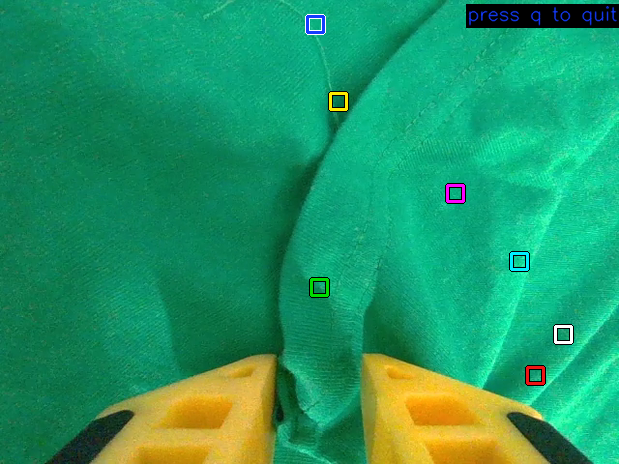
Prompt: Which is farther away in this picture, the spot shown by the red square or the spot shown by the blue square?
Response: spot shown by the red square

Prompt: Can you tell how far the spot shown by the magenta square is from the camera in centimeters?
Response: 10.5

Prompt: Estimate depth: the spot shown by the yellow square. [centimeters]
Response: 9.6

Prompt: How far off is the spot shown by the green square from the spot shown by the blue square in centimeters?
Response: 6.4

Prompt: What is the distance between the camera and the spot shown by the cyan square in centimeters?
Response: 10.9

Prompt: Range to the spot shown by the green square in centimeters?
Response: 9.0

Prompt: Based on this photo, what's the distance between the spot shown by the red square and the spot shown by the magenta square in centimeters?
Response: 7.1

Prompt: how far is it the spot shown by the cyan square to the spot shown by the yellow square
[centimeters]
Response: 6.9

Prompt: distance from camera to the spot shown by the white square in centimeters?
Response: 12.9

